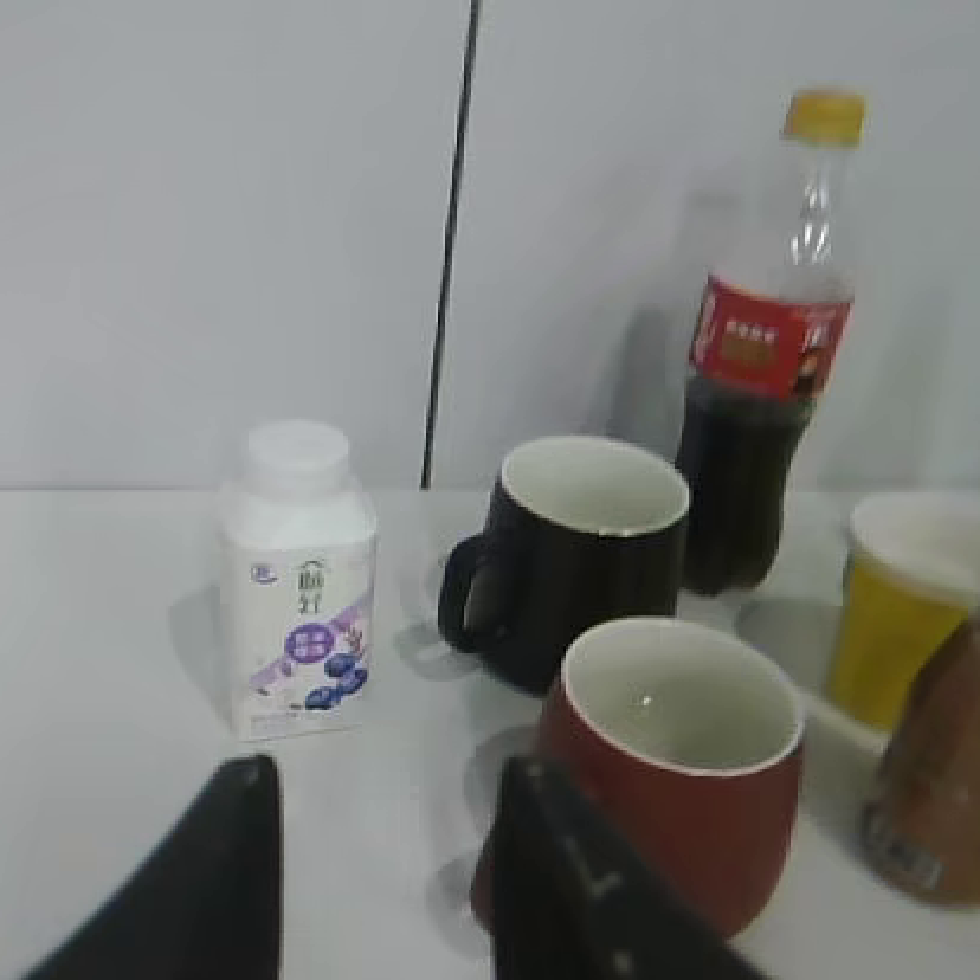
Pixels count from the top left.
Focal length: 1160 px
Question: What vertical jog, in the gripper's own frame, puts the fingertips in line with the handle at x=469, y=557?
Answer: You'd move 10.3 cm down.

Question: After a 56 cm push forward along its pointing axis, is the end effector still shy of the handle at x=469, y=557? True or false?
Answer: false

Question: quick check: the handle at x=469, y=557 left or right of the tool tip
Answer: Right for the handle at x=469, y=557.

